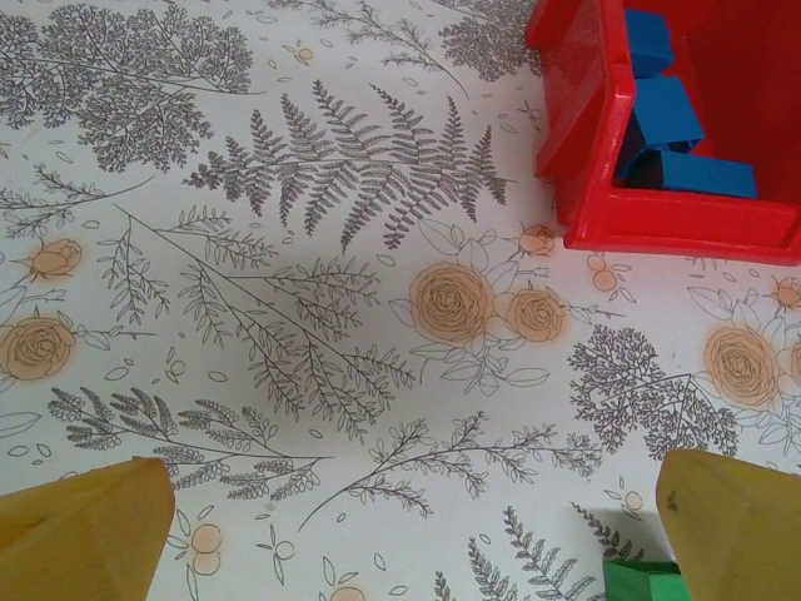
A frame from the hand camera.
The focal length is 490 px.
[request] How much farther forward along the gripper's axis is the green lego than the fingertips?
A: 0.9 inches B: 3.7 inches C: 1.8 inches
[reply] C: 1.8 inches
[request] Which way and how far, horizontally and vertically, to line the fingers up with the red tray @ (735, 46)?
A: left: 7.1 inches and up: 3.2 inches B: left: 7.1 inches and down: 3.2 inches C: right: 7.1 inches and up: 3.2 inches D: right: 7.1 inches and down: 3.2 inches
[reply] C: right: 7.1 inches and up: 3.2 inches
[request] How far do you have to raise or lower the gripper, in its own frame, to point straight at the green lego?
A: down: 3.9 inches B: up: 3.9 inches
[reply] A: down: 3.9 inches
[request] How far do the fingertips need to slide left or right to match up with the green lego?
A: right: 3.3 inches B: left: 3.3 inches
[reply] A: right: 3.3 inches
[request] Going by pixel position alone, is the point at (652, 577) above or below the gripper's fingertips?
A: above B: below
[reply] B: below
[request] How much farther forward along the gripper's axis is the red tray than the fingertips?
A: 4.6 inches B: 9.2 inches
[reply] B: 9.2 inches
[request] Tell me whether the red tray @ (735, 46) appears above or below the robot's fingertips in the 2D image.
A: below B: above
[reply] B: above
